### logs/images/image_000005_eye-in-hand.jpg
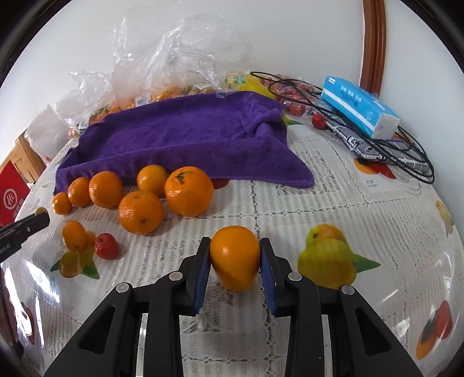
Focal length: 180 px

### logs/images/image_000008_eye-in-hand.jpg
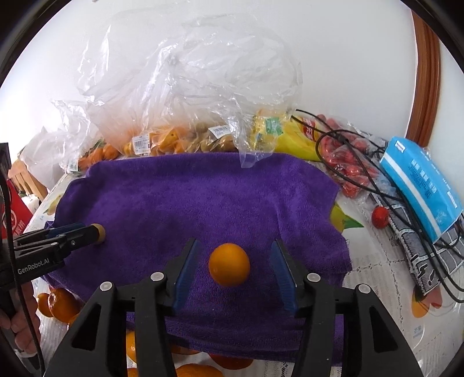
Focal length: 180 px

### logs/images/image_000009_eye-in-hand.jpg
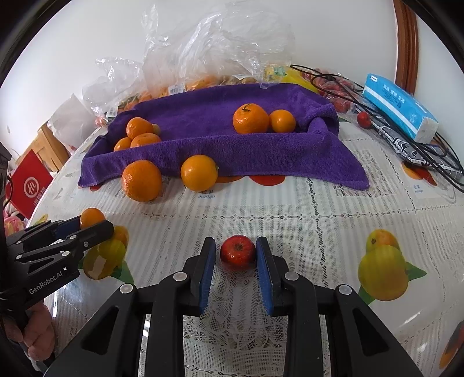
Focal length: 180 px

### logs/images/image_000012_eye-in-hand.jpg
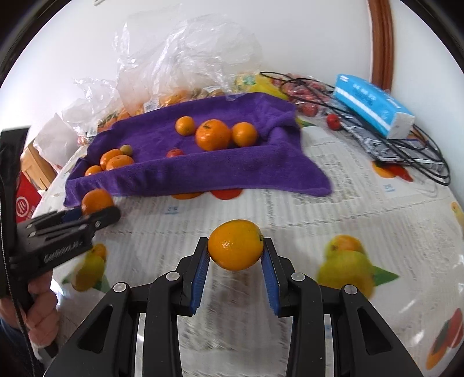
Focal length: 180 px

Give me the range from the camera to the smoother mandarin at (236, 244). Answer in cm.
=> I'd say 9.9 cm.
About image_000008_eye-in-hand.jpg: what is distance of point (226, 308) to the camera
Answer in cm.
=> Estimated at 12.2 cm.
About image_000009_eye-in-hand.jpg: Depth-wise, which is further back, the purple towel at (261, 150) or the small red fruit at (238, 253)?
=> The purple towel, by depth.
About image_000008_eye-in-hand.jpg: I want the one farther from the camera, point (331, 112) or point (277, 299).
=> That would be point (331, 112).
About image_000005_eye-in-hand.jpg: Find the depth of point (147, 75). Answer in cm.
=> Depth: 30.2 cm.
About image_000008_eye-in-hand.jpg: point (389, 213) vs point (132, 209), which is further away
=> Point (132, 209) is the more distant one.
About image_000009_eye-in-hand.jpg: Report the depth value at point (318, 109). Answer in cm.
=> That's 17.0 cm.
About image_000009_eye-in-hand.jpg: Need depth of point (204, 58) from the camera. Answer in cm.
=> Its depth is about 29.1 cm.
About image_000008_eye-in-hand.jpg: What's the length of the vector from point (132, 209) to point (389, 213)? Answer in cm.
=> Estimated: 33.0 cm.
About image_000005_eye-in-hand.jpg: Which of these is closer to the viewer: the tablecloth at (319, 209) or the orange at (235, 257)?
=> The orange is closer.
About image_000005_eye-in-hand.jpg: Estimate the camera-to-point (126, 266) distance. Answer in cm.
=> About 12.5 cm from the camera.
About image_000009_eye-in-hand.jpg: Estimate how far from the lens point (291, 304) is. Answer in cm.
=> The camera is 6.1 cm from point (291, 304).
